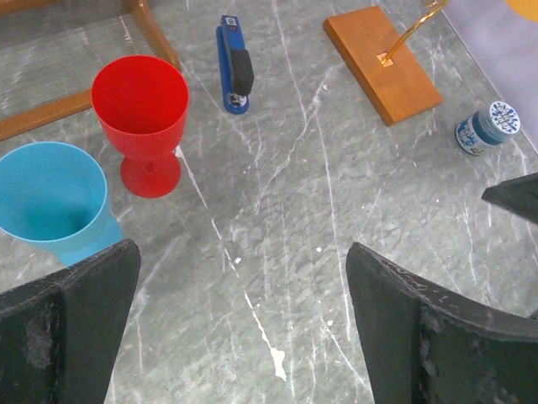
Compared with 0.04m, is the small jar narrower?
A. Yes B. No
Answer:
B
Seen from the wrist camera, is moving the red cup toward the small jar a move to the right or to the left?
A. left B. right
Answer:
B
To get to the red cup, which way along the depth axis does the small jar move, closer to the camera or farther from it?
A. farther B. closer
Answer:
B
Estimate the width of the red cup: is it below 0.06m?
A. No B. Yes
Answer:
A
